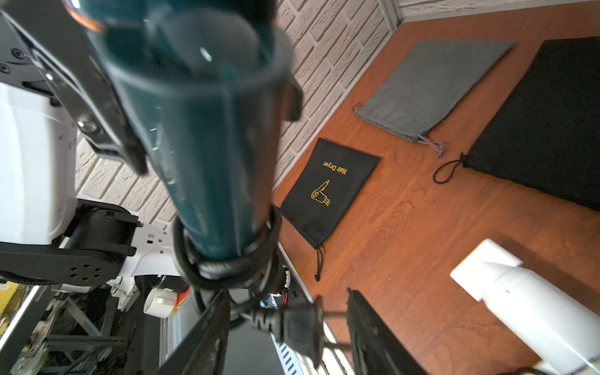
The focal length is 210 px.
Measured from the camera, the surface at <497, 176> is 32.2 centimeters away.
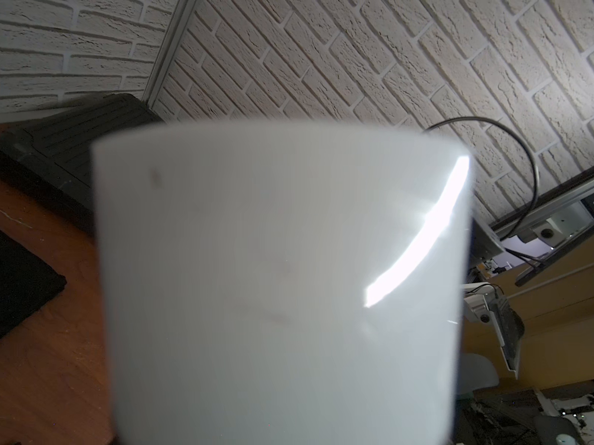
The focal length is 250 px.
Measured from the camera, the surface at <283, 99> is 70.5 centimeters away.
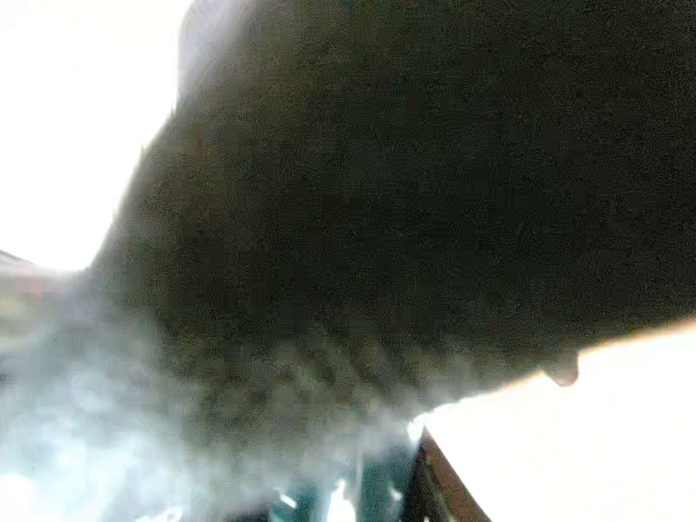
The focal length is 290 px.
Measured from the camera, the surface at <223, 434> is 6.4 centimeters away.
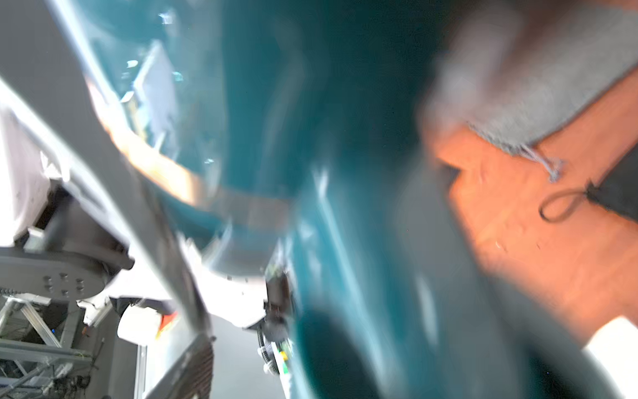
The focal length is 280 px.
Measured from the camera, the surface at <229, 354> is 58.7 centimeters away.
